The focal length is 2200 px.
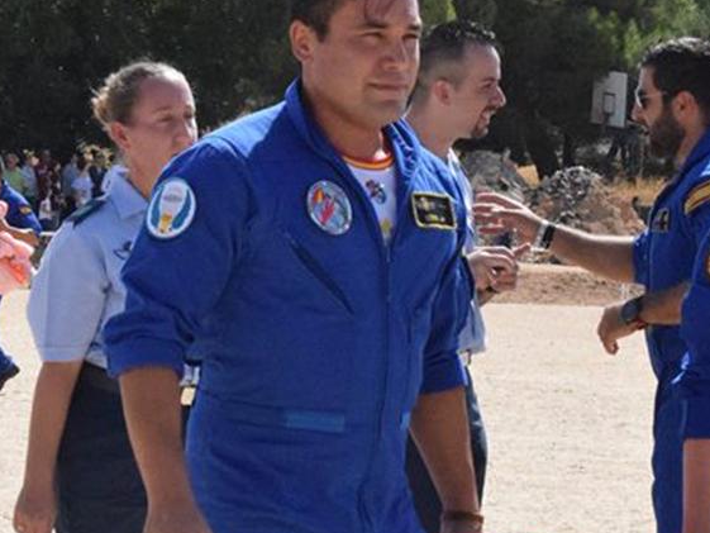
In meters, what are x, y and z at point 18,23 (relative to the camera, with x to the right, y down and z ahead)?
(-6.84, -4.94, 45.28)

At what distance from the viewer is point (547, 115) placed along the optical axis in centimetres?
5535

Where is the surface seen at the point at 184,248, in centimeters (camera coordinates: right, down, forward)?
(-28, -3, 368)

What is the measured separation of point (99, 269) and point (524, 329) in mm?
21159

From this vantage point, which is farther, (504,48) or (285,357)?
(504,48)

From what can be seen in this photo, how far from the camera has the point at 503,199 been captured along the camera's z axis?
21.6ft

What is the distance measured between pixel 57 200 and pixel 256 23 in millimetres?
8331

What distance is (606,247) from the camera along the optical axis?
6.46 metres

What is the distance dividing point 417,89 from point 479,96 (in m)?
0.19

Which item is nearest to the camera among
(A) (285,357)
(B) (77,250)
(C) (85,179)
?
(A) (285,357)

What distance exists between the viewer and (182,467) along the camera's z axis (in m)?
3.64

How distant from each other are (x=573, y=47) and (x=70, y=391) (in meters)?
50.2

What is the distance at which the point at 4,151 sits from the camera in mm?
47012

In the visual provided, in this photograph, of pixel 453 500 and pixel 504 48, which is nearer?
pixel 453 500

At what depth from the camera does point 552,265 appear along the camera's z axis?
35988mm

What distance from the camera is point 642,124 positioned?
6.19 m

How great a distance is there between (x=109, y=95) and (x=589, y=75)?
162 feet

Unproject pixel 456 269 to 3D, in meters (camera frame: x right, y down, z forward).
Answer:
(0.19, 0.00, 4.07)

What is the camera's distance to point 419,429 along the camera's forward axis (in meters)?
4.22

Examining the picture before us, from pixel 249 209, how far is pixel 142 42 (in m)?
44.3

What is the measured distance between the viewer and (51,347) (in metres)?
5.07

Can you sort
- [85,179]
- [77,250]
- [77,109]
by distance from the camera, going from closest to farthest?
[77,250] < [85,179] < [77,109]

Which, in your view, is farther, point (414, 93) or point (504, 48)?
point (504, 48)
